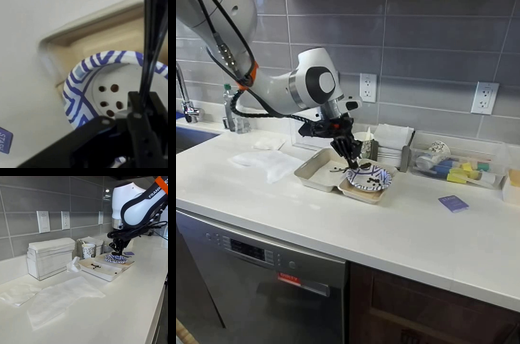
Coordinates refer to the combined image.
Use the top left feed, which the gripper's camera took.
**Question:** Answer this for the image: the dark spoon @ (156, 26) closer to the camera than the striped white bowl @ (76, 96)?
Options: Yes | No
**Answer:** Yes

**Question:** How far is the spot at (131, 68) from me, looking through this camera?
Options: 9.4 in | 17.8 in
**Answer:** 9.4 in

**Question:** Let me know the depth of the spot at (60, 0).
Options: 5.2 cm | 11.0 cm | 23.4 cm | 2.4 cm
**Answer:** 23.4 cm

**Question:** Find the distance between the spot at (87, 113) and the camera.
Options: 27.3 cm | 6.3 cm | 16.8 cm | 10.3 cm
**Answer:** 27.3 cm

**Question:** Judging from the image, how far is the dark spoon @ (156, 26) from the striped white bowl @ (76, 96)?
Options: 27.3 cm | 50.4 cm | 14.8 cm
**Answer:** 14.8 cm

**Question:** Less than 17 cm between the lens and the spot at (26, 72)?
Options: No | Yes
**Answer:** No

